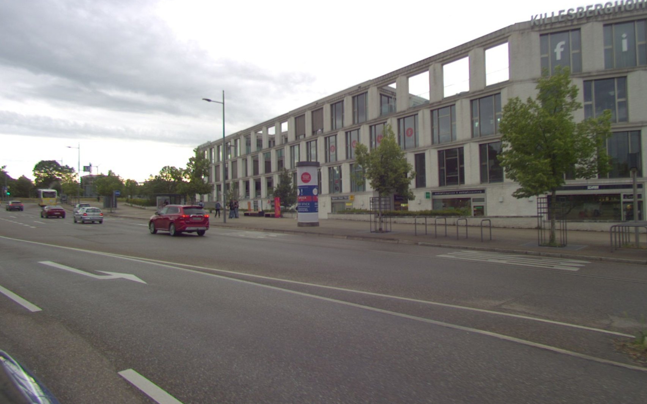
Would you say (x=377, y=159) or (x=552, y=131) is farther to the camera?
(x=377, y=159)

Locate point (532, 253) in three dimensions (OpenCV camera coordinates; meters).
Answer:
(7.07, 1.71, 12.77)

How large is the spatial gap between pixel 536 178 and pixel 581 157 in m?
2.41

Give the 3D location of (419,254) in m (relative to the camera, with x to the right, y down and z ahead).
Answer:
(3.26, 1.74, 12.92)

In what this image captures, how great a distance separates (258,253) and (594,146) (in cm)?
1244

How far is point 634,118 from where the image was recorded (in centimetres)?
2684

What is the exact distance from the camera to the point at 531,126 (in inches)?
550

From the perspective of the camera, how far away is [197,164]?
116 feet

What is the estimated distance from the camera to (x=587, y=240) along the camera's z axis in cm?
1649

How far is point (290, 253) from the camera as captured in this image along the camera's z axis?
13187 millimetres

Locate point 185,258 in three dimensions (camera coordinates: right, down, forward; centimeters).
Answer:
(-401, 159, 1111)

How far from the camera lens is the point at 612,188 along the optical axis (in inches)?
1074

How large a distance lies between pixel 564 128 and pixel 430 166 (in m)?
22.3

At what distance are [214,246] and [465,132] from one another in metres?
25.6

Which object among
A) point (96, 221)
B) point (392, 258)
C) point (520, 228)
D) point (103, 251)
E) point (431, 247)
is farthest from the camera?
point (96, 221)

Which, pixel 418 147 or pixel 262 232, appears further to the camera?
pixel 418 147

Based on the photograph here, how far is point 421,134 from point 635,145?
650 inches

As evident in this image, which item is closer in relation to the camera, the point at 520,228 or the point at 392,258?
the point at 392,258

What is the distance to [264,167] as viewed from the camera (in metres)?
63.2

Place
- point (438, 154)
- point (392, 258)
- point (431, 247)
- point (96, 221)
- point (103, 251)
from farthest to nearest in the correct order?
1. point (438, 154)
2. point (96, 221)
3. point (431, 247)
4. point (103, 251)
5. point (392, 258)

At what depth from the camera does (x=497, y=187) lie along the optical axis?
101ft

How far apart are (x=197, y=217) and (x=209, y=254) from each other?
24.8 ft

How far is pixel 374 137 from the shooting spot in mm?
42469
